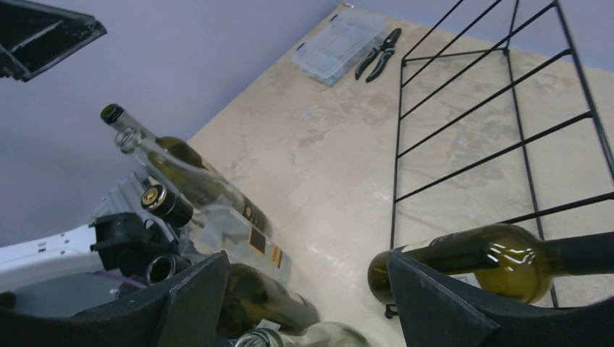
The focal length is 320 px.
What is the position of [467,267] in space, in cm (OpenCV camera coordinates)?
(14.1, 8.3, 28.4)

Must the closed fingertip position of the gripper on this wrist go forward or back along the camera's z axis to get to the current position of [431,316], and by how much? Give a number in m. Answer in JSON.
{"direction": "back", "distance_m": 0.052}

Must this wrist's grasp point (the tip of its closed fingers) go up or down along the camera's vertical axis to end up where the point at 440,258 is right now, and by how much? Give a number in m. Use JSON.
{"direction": "down", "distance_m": 0.045}

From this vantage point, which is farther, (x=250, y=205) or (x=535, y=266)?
(x=250, y=205)

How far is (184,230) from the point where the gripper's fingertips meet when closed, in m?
0.24

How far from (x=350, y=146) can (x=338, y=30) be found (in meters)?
0.33

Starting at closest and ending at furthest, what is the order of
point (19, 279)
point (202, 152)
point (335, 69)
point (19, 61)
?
point (19, 61), point (19, 279), point (335, 69), point (202, 152)

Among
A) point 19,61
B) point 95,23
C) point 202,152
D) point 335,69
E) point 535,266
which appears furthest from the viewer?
point 202,152

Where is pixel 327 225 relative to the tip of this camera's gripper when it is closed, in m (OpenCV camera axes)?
(0.028, 0.046, 0.394)

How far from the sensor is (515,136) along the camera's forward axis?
50.9cm

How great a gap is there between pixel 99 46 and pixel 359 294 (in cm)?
67.0

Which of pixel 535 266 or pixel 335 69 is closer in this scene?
pixel 535 266

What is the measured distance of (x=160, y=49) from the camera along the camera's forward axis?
0.68 m

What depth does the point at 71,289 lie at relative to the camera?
64.4 cm

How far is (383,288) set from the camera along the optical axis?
394 millimetres

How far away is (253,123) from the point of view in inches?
29.24

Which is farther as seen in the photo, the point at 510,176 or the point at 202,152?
the point at 202,152

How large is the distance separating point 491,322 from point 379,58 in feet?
2.39

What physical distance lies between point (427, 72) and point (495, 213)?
33.0 cm

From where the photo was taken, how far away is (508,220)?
418mm

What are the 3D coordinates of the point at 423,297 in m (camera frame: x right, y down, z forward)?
(0.036, 0.039, 0.101)

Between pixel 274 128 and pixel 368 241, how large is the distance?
13.64 inches

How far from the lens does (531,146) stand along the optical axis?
492mm

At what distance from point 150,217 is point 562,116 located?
80.2 cm

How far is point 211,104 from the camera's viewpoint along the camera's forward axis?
817 mm

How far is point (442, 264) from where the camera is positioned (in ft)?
1.02

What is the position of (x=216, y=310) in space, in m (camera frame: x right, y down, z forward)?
(-0.038, 0.053, 0.125)
